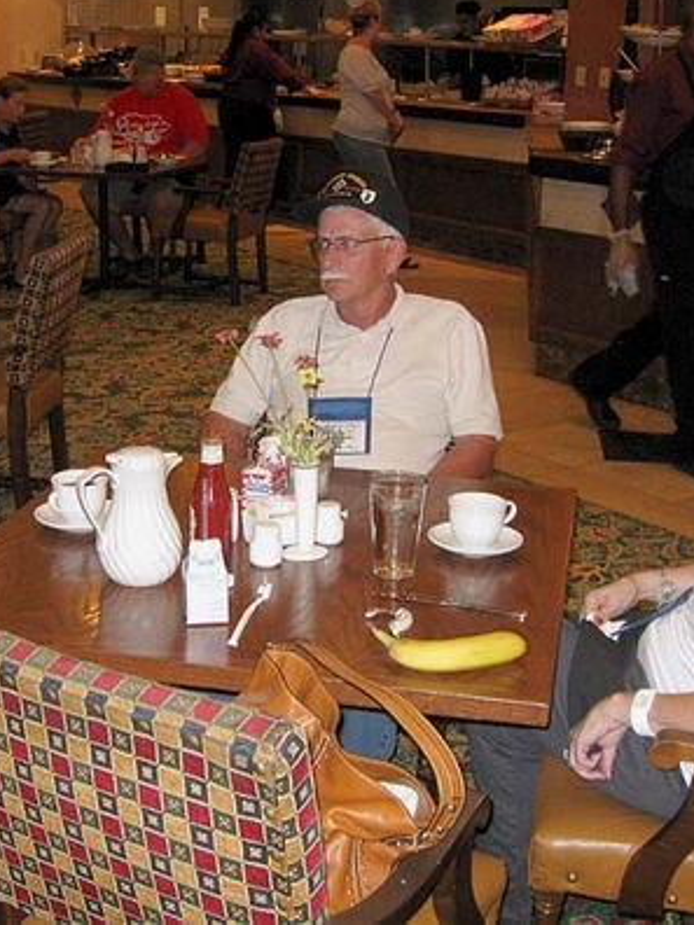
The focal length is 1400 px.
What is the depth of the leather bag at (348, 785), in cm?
171.1
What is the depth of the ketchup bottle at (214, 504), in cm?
232.2
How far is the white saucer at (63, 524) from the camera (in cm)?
251.7
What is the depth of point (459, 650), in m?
2.014
